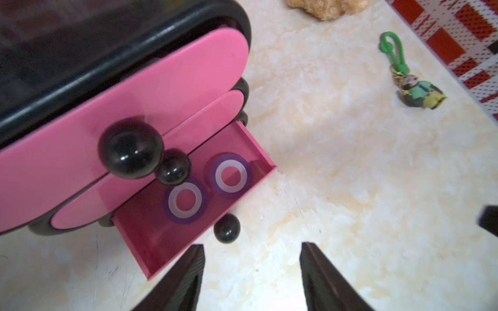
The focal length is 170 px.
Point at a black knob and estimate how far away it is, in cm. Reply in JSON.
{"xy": [130, 143], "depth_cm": 8.3}
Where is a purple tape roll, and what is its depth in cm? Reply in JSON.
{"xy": [182, 217], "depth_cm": 21.0}
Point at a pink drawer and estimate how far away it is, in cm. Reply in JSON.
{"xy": [158, 227], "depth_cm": 20.7}
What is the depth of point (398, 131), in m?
0.269
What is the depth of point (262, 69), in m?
0.285
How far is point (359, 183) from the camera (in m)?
0.246
